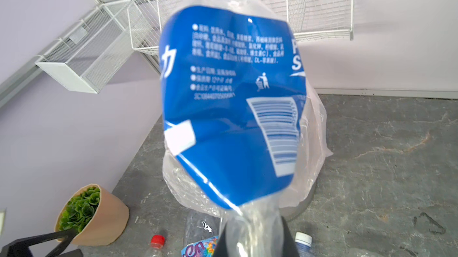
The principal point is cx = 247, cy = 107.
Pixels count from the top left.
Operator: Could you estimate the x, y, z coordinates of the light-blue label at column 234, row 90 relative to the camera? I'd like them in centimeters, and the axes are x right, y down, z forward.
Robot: [-0.7, -0.5, 8.0]
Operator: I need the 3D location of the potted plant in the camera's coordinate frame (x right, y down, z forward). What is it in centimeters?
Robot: [-41.9, 26.8, 57.9]
